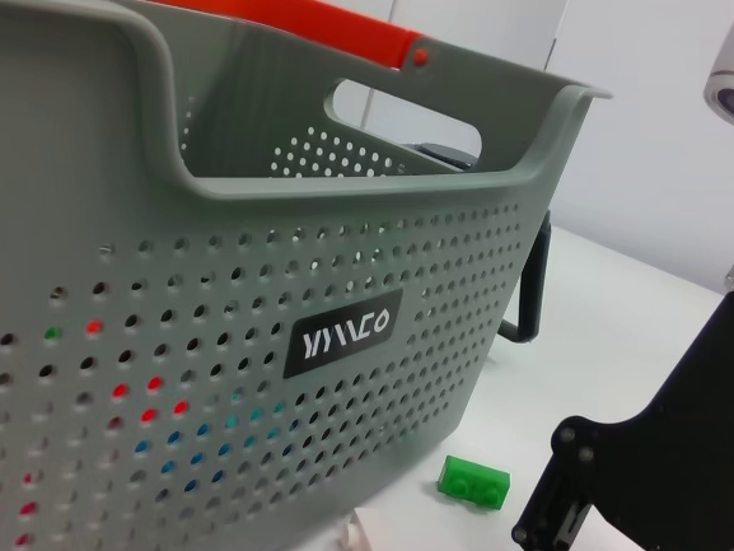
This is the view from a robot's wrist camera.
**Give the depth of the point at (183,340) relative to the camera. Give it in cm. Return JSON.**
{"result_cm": 20.6}

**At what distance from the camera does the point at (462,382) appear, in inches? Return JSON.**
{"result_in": 14.9}

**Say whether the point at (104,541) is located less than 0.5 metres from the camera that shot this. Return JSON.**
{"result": true}

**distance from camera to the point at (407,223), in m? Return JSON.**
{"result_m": 0.264}

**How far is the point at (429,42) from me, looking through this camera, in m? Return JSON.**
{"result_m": 0.442}

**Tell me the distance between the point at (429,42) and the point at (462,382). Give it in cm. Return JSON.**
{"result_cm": 19.5}

